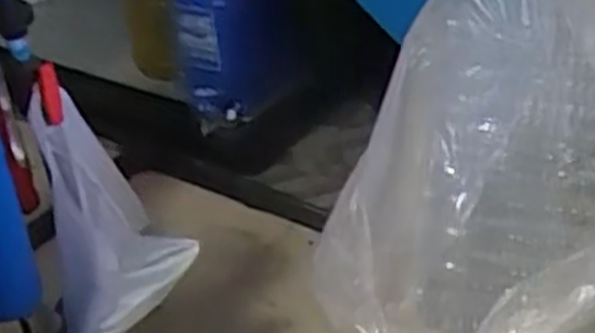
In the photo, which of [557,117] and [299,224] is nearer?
[557,117]

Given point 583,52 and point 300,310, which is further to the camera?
point 300,310

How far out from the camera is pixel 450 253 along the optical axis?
1045mm

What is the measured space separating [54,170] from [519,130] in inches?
28.95

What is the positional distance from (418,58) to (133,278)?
1.941 ft

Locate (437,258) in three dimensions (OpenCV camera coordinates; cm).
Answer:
(16.0, 10.6, 104.7)

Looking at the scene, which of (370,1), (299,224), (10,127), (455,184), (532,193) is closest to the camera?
(455,184)

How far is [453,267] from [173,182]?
1544mm

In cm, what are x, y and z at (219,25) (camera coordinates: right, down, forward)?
(-20.1, -36.3, 234.8)

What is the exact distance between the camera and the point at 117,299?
56.10 inches

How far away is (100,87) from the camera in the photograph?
282.0 cm

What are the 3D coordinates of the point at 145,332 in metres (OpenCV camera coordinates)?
(-0.333, 0.364, 2.007)

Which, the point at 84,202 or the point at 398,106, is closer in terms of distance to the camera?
the point at 398,106

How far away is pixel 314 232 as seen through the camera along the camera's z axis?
7.403 ft

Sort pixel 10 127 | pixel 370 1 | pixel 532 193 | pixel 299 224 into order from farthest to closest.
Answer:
pixel 299 224
pixel 370 1
pixel 10 127
pixel 532 193

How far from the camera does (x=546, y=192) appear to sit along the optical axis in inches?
45.15

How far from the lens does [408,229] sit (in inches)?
41.09

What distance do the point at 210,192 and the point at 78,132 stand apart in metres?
1.038

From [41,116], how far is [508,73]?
698 mm

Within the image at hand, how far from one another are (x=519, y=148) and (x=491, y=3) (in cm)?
20.5

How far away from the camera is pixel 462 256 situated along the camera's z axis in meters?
1.031

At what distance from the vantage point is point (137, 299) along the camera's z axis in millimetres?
1418

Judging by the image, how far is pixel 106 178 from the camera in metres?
1.449
